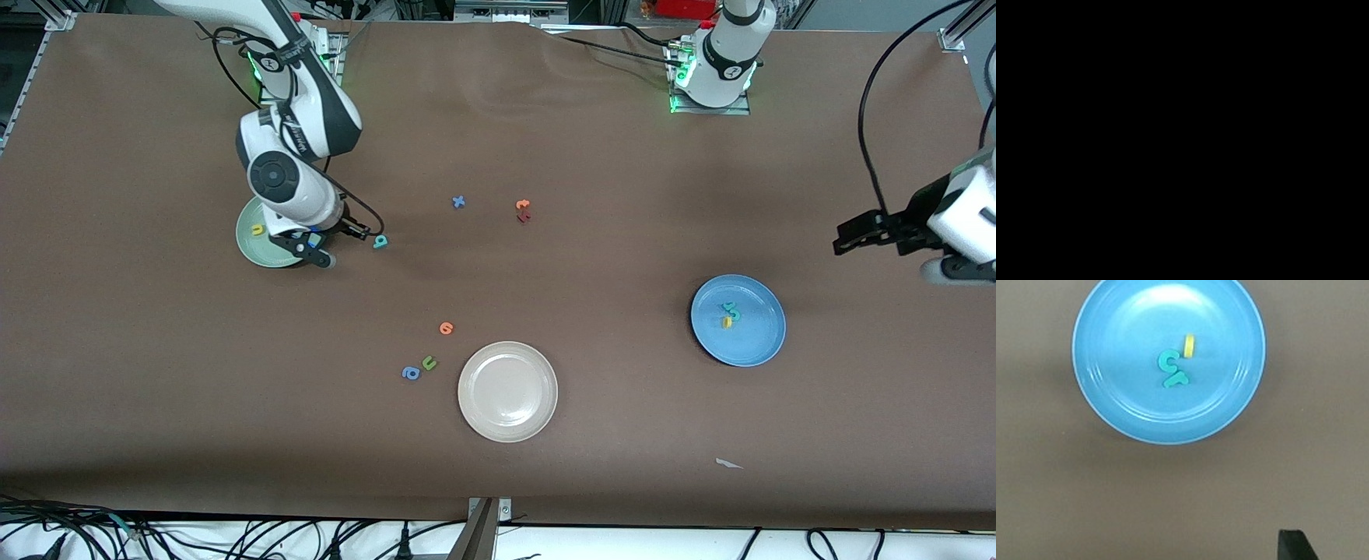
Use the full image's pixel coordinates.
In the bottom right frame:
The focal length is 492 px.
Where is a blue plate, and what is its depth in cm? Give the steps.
Position in the image: (1137, 388)
Edge pixels: (1072, 348), (1265, 348)
Span in pixels = 1265 − 1072 = 193 px
Actual span ≈ 19.8 cm
Depth = focal length × actual span / span in pixels = 492 × 19.8 / 193 = 50.5 cm
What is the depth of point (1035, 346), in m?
0.518
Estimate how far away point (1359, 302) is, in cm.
52.2
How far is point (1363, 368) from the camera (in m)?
0.534
